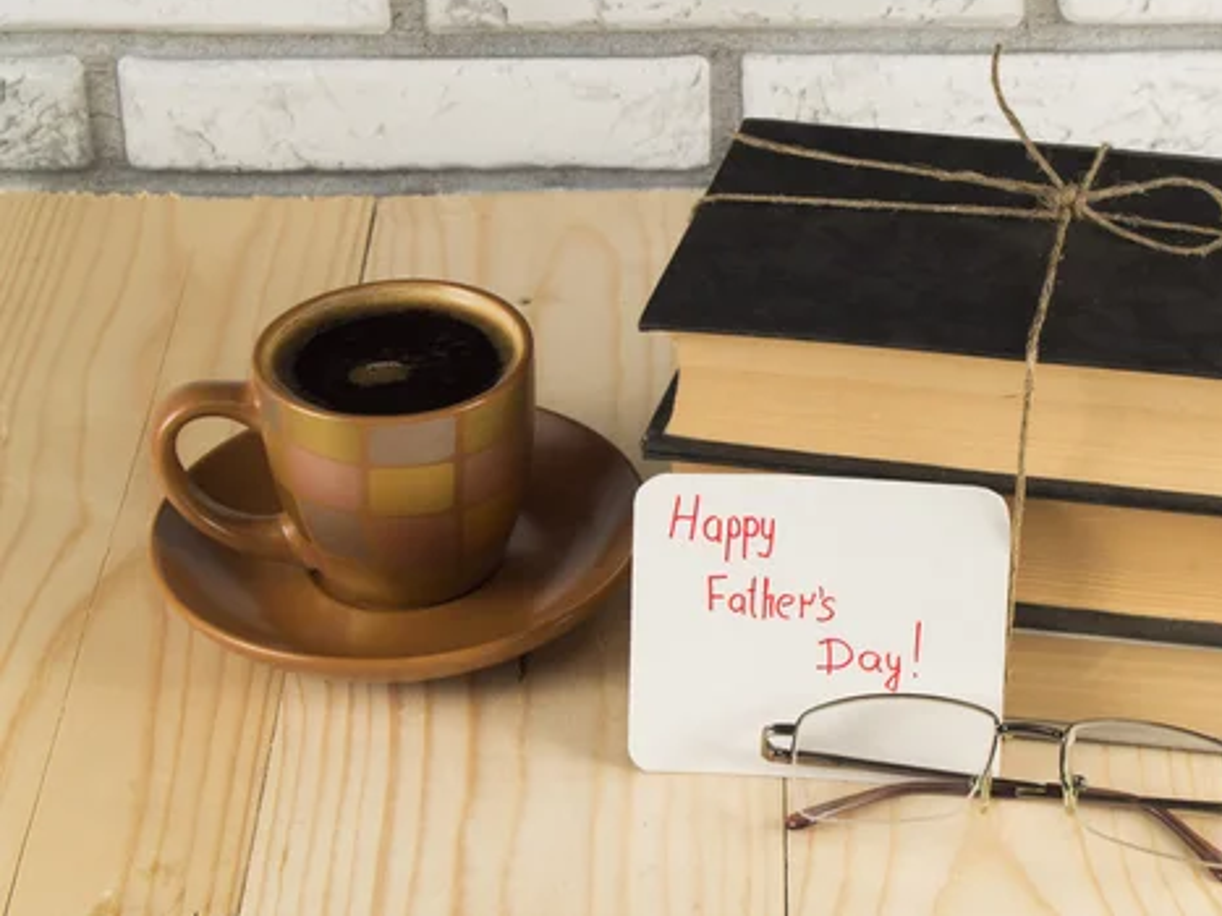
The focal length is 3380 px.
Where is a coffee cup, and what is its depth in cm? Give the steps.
Pixel: (375, 440)
Edges: (179, 511), (532, 383)
Apparent size = sqrt((532 - 179)^2 + (511 - 383)^2) = 375 px
Actual size: about 9.9 cm
Distance from the camera = focal length * actual size / apparent size = 3380 * 9.9 / 375 = 89.2 cm
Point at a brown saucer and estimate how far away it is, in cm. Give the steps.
Pixel: (409, 639)
Edges: (168, 598), (629, 545)
Apparent size = sqrt((629 - 168)^2 + (598 - 545)^2) = 464 px
Actual size: about 12.5 cm
Distance from the camera = focal length * actual size / apparent size = 3380 * 12.5 / 464 = 91.1 cm
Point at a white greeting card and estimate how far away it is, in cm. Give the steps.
Pixel: (804, 605)
Edges: (631, 647), (1006, 556)
Apparent size = sqrt((1006 - 631)^2 + (647 - 556)^2) = 386 px
Actual size: about 9.8 cm
Distance from the camera = focal length * actual size / apparent size = 3380 * 9.8 / 386 = 85.8 cm
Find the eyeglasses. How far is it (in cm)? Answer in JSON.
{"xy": [1092, 773], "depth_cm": 87.5}
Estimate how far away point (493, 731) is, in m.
0.89
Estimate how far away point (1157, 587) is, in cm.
85.8
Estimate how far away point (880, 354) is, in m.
0.84
